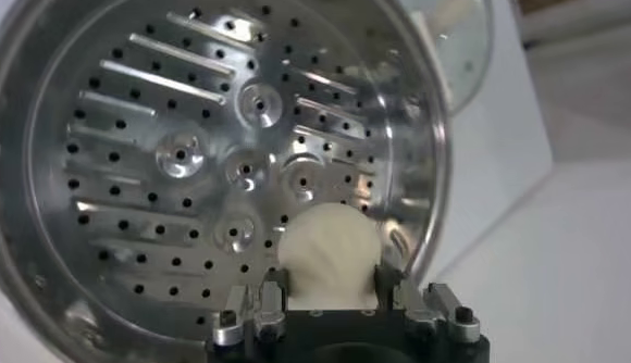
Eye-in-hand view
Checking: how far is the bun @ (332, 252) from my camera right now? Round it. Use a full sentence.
The bun @ (332, 252) appears at a camera distance of 9 in.
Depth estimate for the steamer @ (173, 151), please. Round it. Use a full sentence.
Measured from the camera, the steamer @ (173, 151) is 10 in away.
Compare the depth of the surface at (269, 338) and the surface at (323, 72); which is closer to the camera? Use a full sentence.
In the comparison between the surface at (269, 338) and the surface at (323, 72), the closer to the camera is the surface at (269, 338).
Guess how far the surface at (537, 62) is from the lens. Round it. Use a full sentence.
The distance from the camera to the surface at (537, 62) comes out to 49 in.
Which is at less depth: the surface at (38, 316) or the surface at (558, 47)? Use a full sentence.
Of the surface at (38, 316) and the surface at (558, 47), the lower depth value goes to the surface at (38, 316).
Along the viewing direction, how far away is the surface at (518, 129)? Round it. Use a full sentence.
In camera coordinates, the surface at (518, 129) has a depth of 25 in.
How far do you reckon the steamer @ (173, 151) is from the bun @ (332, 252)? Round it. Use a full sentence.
The real-world distance between the steamer @ (173, 151) and the bun @ (332, 252) is approximately 5 in.
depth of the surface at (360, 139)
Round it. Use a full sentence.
The camera is separated from the surface at (360, 139) by 13 in.
